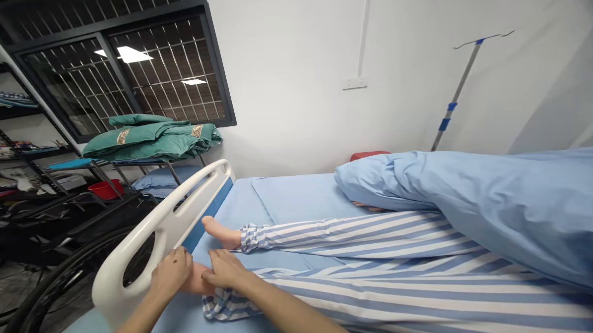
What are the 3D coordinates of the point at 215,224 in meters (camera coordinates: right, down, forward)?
(-0.281, 0.274, 0.497)

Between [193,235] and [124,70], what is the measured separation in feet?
5.907

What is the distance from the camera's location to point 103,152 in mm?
840

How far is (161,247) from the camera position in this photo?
0.365 metres

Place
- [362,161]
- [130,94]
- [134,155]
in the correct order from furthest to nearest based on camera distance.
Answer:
[130,94], [134,155], [362,161]

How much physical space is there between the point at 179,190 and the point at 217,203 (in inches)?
13.03

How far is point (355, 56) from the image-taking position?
1147 mm

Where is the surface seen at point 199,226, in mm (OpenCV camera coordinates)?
(-383, 322, 547)

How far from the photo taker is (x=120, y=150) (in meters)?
0.849

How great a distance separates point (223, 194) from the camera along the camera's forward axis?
81.6cm

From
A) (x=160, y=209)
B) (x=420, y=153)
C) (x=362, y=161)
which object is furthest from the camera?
(x=362, y=161)

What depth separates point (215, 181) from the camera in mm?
714

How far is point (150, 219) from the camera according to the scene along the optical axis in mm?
330

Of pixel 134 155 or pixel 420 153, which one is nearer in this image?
pixel 420 153

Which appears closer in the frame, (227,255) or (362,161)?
(227,255)

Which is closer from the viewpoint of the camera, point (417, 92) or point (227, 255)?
point (227, 255)

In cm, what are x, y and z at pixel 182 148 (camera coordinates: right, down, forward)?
(-73.7, -15.4, 85.4)

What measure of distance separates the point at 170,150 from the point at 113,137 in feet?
1.934

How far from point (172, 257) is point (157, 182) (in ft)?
4.165

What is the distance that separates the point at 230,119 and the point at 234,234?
4.035 ft

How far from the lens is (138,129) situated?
831mm

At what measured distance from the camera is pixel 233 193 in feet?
2.854

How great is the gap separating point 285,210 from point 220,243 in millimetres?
322
